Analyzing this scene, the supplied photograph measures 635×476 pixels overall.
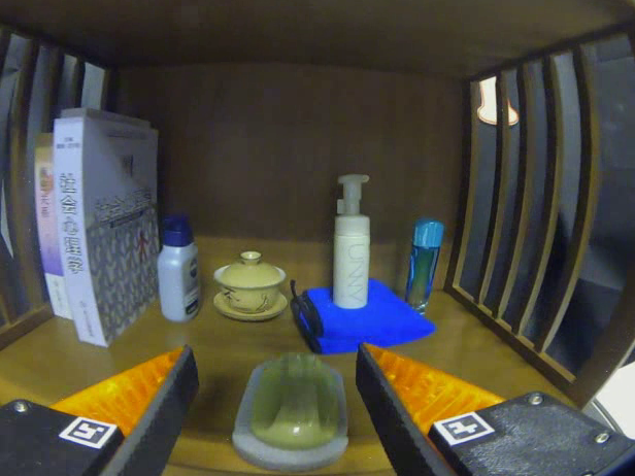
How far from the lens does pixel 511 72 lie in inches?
12.16

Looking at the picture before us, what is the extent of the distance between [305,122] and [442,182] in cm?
22.3

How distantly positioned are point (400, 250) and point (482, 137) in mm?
223

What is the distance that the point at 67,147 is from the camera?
21.6cm

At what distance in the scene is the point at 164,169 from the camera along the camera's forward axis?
435 millimetres

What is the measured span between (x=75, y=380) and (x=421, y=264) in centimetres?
38.8

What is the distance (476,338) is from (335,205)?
27.6 cm

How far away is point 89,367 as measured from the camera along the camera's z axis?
232 mm

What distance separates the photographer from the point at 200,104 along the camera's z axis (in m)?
0.42

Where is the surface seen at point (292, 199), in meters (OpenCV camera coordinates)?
(-0.034, -0.061, 0.460)

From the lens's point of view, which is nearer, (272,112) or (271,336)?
(271,336)

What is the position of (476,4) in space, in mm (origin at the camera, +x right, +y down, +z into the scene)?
(146, -215, 191)

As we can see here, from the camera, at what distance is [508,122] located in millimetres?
338

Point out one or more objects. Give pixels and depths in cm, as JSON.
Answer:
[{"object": "slim blue bottle", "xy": [425, 263], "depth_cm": 39.0}, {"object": "blue cap", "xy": [176, 232], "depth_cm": 32.4}, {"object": "wooden back panel", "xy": [285, 144], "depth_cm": 44.2}, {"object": "saucer", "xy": [251, 314], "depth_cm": 36.2}, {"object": "grey dish", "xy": [291, 459], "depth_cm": 15.8}, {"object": "folded blue cloth", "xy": [369, 319], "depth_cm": 36.2}]

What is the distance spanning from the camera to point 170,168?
0.43 m

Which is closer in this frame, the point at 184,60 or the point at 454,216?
the point at 184,60

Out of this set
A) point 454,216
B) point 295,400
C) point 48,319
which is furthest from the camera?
point 454,216

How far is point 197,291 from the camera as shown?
362mm
